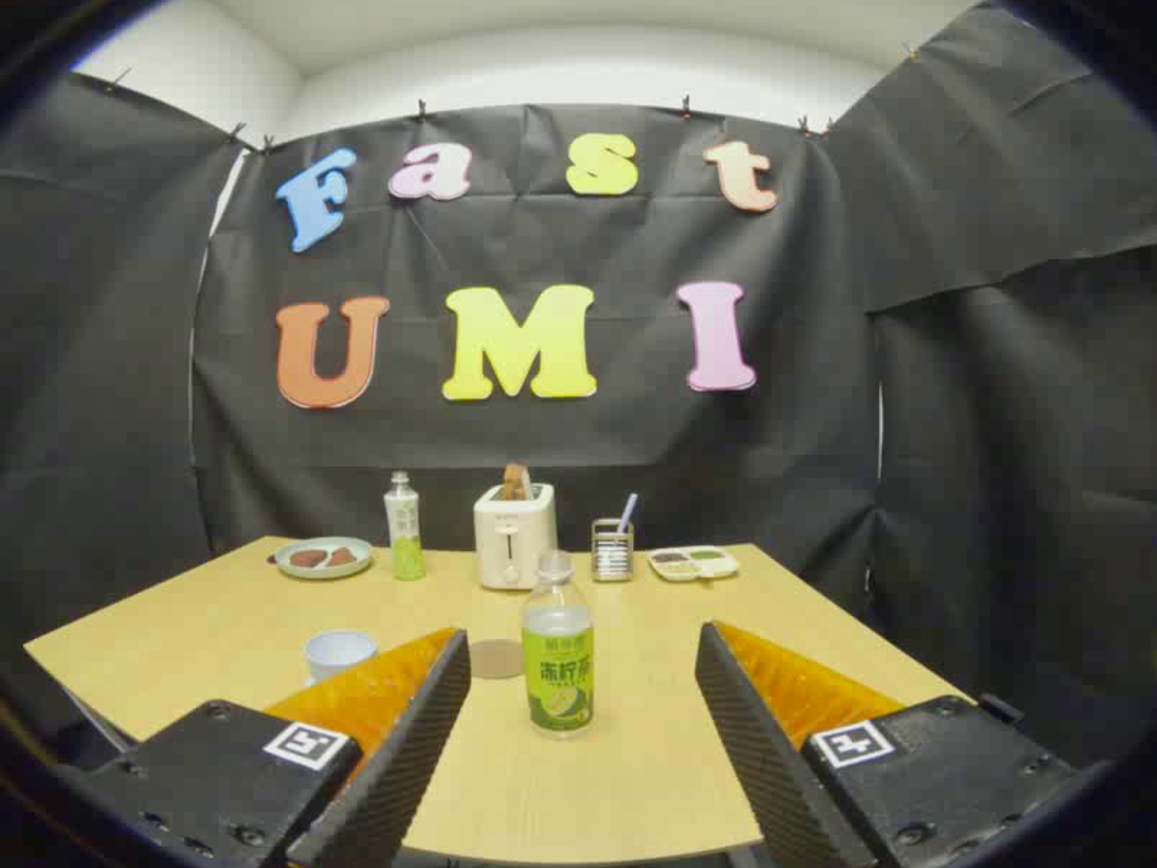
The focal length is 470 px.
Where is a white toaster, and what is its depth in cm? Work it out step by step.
Pixel: (515, 534)
Opposite edges: (476, 539), (556, 534)
Size in pixels = √((556 − 476)² + (539 − 534)²) = 80 px
Real size ≈ 12.8 cm
Distance = focal length × real size / size in pixels = 470 × 12.8 / 80 = 75.2 cm
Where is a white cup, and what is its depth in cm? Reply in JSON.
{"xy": [337, 655], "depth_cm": 34.2}
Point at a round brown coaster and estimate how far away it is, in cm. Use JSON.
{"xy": [497, 658], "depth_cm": 48.7}
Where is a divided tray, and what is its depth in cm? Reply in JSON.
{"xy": [694, 563], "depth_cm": 77.8}
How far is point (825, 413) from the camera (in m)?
1.014
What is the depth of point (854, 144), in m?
0.869
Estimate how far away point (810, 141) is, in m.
1.003
